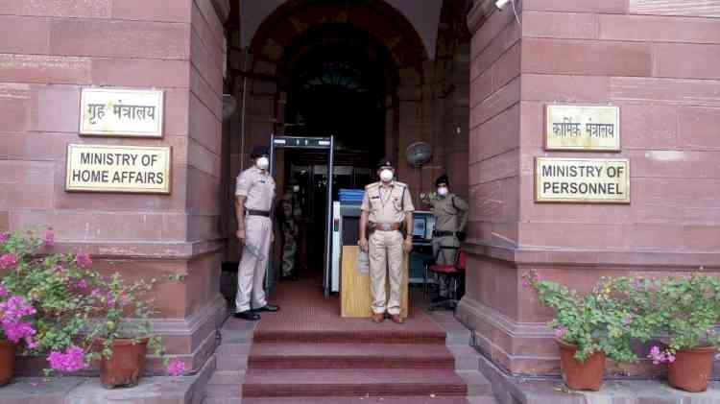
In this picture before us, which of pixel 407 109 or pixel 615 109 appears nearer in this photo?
pixel 615 109

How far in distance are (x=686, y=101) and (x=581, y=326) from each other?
2.37 m

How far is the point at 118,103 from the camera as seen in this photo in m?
4.28

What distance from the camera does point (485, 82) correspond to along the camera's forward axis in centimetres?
532

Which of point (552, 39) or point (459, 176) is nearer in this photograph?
point (552, 39)

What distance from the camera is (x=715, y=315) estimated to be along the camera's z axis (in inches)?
154

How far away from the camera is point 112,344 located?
375 centimetres

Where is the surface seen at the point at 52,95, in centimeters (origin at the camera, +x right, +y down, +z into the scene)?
(-261, -90, 427)

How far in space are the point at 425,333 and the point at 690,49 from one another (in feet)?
11.8

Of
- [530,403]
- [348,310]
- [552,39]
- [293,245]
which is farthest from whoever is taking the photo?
[293,245]

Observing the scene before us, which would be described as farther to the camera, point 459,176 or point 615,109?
point 459,176

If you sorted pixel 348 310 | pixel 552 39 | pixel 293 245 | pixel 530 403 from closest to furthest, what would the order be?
1. pixel 530 403
2. pixel 552 39
3. pixel 348 310
4. pixel 293 245

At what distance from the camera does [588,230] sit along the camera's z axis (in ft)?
14.6

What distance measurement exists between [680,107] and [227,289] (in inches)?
240

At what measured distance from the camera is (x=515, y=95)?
459cm

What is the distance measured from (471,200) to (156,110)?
335 centimetres

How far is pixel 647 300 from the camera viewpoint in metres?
4.01

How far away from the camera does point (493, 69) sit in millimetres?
5090

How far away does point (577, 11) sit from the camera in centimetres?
452

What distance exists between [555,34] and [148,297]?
4197 mm

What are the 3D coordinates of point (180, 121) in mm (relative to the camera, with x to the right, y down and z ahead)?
(-1534, -691, 4316)

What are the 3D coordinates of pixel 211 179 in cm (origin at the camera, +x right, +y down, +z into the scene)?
(-152, -23, 516)

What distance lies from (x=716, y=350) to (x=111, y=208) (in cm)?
509
